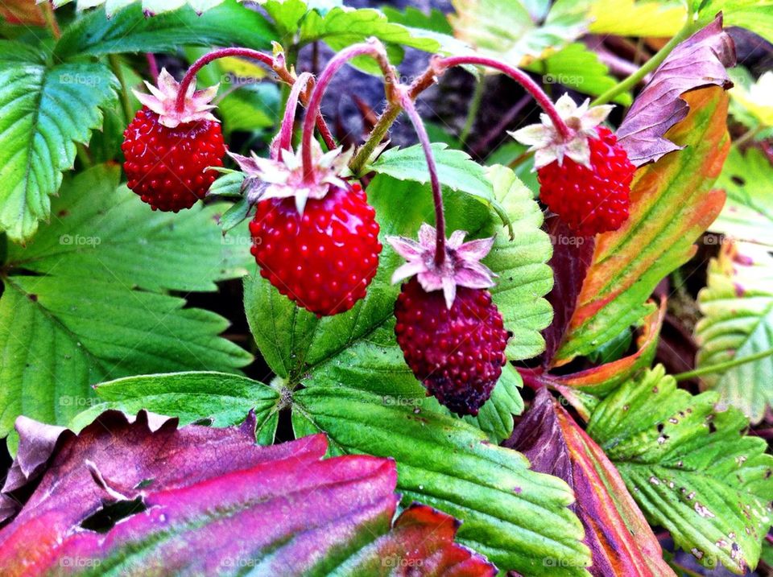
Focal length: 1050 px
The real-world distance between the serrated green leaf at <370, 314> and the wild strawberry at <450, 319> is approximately 1.6 cm.
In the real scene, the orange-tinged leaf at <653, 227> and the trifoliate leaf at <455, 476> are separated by 4.1 cm, point to point.
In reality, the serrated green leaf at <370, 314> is 3.1 cm wide.
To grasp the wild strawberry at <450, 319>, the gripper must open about 0.9 cm.
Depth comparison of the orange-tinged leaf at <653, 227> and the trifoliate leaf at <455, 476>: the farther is the orange-tinged leaf.
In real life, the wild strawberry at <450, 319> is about 1.7 cm long.
